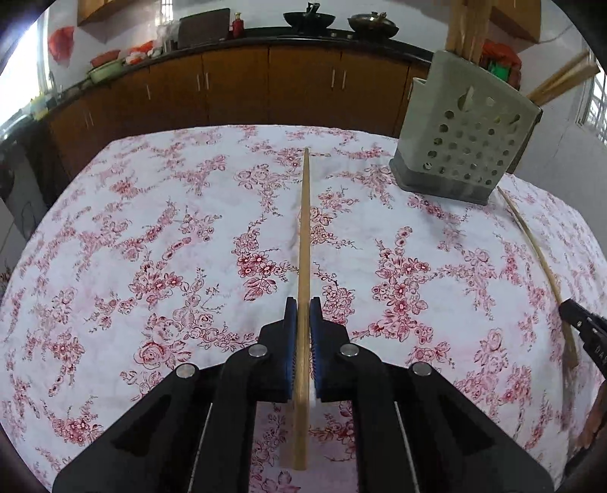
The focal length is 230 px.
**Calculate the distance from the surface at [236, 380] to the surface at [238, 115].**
140.7 cm

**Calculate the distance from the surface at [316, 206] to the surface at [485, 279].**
15.4 cm

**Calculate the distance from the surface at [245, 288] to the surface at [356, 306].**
6.6 cm

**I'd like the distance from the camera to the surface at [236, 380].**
6.0 cm

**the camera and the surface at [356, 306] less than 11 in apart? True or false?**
true

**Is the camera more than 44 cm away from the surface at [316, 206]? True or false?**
false

